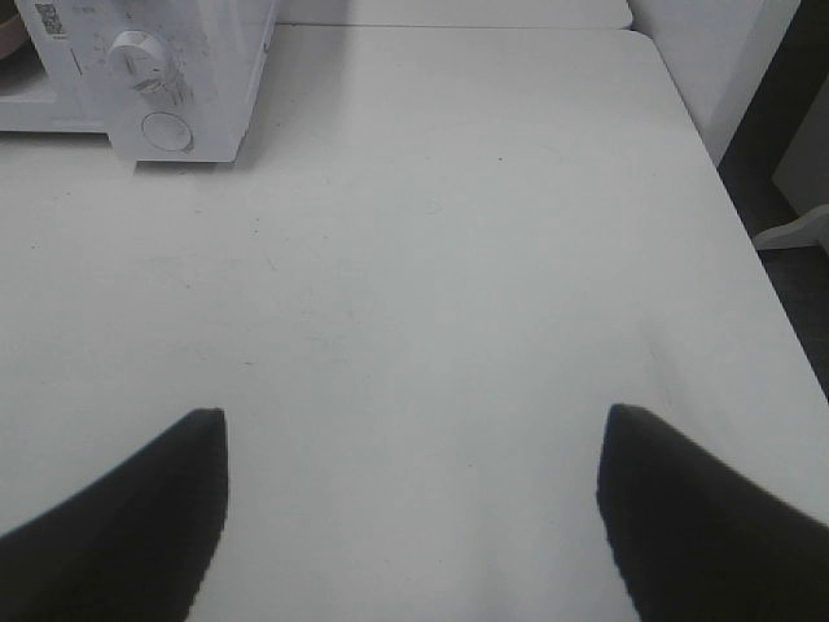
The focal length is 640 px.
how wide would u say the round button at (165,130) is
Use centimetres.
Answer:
3.6 centimetres.
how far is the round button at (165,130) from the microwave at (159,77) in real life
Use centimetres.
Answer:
5.9 centimetres.
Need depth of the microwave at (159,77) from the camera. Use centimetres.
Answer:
44.0 centimetres.
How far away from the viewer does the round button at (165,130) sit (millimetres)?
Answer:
491 millimetres.
